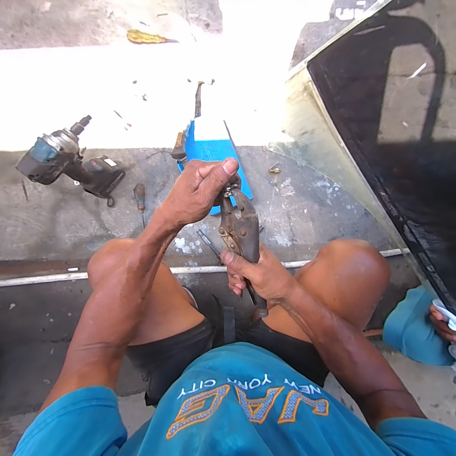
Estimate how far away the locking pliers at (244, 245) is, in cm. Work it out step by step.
Opposite edges: (244, 193), (257, 318)
Physical size across the view ≈ 19.6 cm
Size in pixels = √((257 - 244)² + (318 - 193)²) = 126 px
Focal length ≈ 190 px
Depth = focal length × physical size / size in pixels = 190 × 19.6 / 126 = 29.6 cm
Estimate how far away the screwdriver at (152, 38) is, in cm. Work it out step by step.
Opposite edges: (126, 31), (177, 43)
Physical size across the view ≈ 17.3 cm
Size in pixels = √((177 - 126)² + (43 - 31)²) = 52 px
Depth = focal length × physical size / size in pixels = 190 × 17.3 / 52 = 63.2 cm
